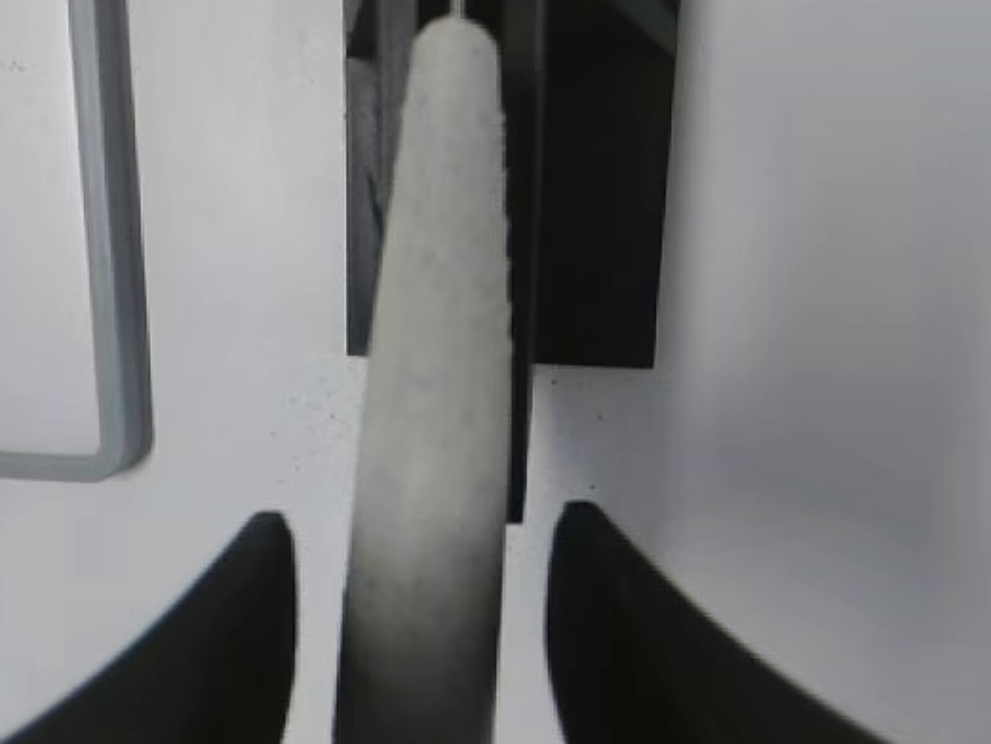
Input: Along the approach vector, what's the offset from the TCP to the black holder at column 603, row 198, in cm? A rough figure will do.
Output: About 12 centimetres, forward only.
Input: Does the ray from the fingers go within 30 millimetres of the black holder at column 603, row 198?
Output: No
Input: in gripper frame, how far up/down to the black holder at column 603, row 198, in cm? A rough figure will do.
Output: Go 2 centimetres up.
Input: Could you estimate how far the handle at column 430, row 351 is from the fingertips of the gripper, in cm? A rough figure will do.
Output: 4 centimetres from the fingertips.
